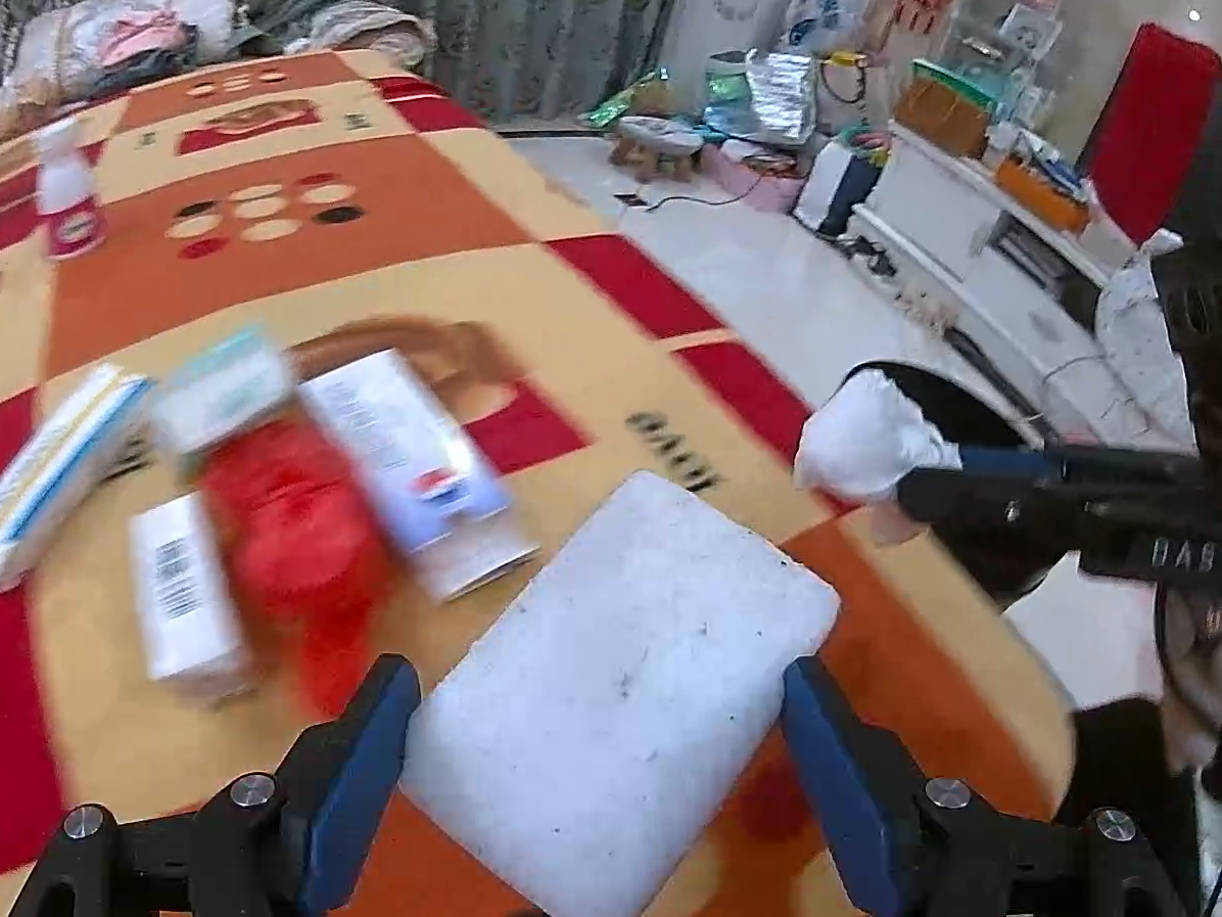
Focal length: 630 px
(1) What's the actual width across the white foam block at 618,694, in cm? No need to be exact. Spell it out.
Solution: Five centimetres
(2) Which is farther from the spot the photo was taken from, the blanket at 425,184 or the white foam block at 618,694?
Solution: The blanket
